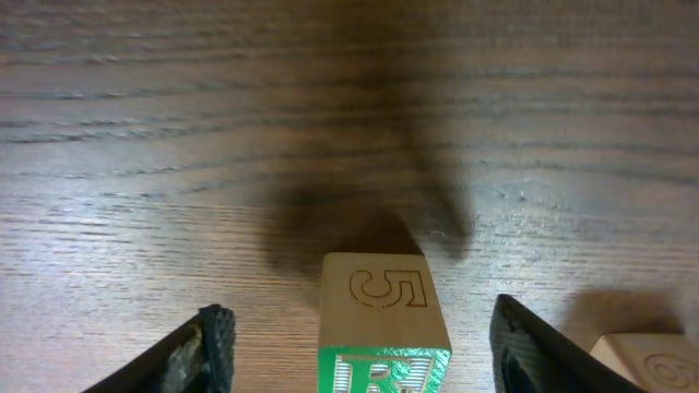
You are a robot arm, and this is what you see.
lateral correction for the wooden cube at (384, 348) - 1 centimeter right.
